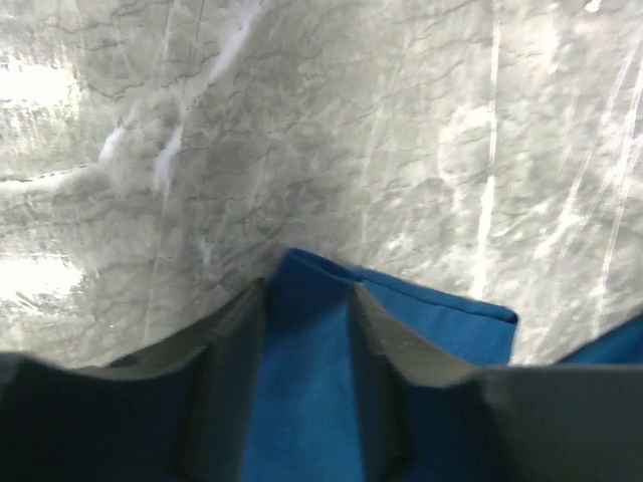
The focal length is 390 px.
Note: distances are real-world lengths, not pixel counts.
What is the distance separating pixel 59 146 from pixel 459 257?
0.549 feet

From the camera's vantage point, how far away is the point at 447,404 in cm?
4.1

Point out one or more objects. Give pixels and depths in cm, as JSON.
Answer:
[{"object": "blue cloth", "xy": [442, 321], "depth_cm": 20.1}]

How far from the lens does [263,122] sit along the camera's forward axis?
130mm

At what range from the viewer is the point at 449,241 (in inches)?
7.30

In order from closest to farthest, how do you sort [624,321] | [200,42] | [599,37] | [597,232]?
[200,42]
[599,37]
[597,232]
[624,321]

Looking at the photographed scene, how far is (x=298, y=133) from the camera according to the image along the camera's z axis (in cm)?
13.6

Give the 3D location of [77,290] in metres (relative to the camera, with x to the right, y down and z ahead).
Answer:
(-0.078, 0.015, 0.126)

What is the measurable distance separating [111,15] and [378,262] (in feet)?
0.42

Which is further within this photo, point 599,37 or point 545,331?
point 545,331

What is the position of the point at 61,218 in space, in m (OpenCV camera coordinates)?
(-0.077, -0.008, 0.116)

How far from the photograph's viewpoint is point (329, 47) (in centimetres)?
12.9

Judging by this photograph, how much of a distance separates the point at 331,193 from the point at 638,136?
187 mm

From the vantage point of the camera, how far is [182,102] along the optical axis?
0.387 feet

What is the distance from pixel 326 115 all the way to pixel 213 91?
3.9cm

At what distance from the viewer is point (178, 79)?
115 millimetres

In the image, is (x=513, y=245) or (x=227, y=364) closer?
(x=227, y=364)

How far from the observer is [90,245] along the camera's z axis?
12.2 cm
